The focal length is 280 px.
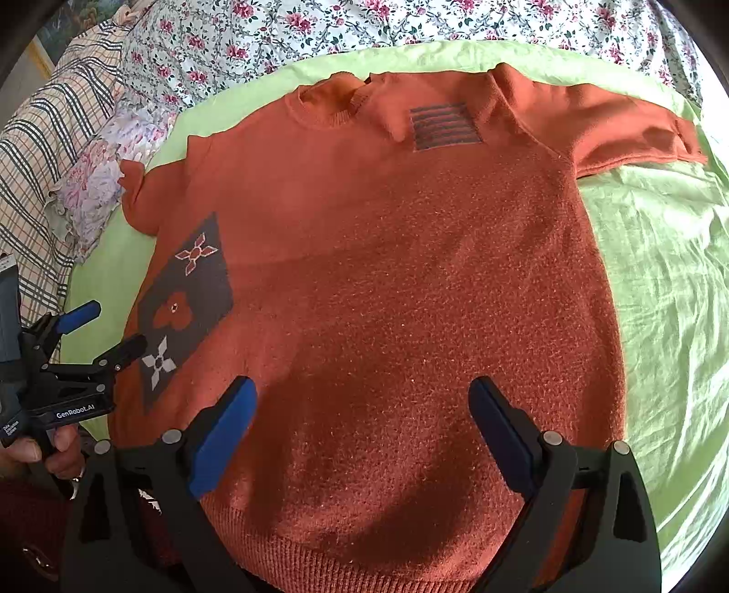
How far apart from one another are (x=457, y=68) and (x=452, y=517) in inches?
17.88

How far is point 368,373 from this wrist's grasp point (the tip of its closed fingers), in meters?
0.022

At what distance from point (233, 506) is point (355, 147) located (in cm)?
31.6

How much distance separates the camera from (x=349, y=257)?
0.190 m

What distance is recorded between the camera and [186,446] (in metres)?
0.061

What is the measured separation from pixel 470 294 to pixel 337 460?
11.7 cm

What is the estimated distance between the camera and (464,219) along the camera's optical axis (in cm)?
18.0

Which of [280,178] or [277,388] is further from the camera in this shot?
[280,178]

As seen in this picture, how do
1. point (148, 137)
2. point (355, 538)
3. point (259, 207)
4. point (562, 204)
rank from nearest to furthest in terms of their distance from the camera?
point (355, 538) < point (562, 204) < point (259, 207) < point (148, 137)

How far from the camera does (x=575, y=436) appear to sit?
0.321 feet

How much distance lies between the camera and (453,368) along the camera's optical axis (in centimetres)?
14.0

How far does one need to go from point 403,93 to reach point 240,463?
0.383 meters

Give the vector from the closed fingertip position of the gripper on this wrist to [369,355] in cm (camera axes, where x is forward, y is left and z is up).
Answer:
(2.7, -0.3, 0.7)

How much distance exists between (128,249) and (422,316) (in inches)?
18.17

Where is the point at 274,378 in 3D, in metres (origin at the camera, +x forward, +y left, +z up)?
(0.165, 0.055, -0.048)

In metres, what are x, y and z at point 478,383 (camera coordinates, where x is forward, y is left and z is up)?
(0.096, -0.043, -0.030)

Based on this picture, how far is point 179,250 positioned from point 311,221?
155mm

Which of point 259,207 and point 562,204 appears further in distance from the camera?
point 259,207

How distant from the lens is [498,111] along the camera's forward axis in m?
0.216

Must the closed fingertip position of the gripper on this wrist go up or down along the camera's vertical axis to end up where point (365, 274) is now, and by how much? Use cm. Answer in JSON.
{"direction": "up", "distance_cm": 5.4}

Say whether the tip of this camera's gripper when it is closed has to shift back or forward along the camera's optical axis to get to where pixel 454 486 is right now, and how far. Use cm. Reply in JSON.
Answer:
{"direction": "back", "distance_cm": 2.3}

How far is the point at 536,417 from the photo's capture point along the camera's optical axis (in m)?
0.111

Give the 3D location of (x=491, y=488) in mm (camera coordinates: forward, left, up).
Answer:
(100, -60, -87)

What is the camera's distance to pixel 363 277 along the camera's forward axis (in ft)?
0.587

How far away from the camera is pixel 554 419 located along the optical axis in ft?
0.351

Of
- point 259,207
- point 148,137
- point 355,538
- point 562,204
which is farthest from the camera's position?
point 148,137

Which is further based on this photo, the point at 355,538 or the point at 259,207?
the point at 259,207
